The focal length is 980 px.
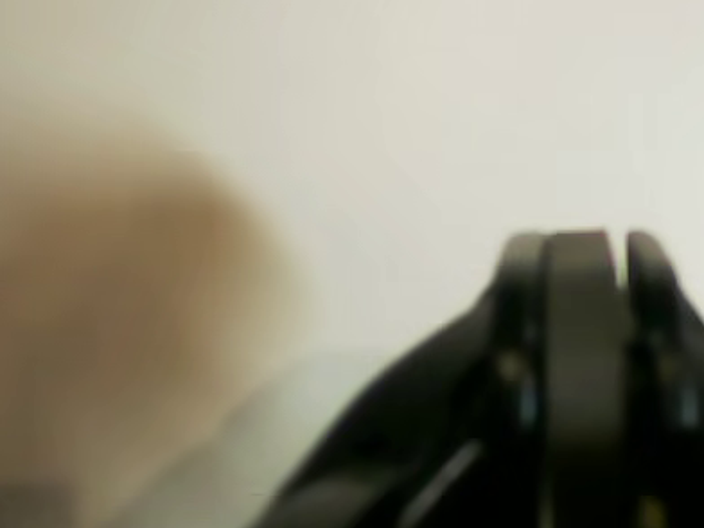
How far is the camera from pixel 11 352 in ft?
0.650

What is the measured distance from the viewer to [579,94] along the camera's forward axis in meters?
0.179

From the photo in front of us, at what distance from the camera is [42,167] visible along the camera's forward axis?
0.200 m

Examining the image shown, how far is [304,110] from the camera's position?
19.0 centimetres

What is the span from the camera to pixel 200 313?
192 mm

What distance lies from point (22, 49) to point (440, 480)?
14.8 cm

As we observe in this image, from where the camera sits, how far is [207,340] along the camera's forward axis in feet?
0.626

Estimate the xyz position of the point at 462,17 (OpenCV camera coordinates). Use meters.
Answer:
(0.021, -0.046, 0.185)

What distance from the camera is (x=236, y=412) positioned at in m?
0.188

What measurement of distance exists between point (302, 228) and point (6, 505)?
75 millimetres

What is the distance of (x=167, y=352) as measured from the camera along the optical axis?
19.2 cm

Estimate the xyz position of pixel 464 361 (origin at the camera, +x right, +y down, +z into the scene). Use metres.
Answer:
(0.011, 0.010, 0.097)

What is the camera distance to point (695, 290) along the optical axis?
17.0 centimetres

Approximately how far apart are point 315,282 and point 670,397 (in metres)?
0.106

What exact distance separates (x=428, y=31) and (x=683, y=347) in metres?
0.108

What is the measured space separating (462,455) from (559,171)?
10.1 cm

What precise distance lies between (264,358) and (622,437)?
0.105m

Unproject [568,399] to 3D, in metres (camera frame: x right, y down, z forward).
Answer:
(0.021, 0.013, 0.094)
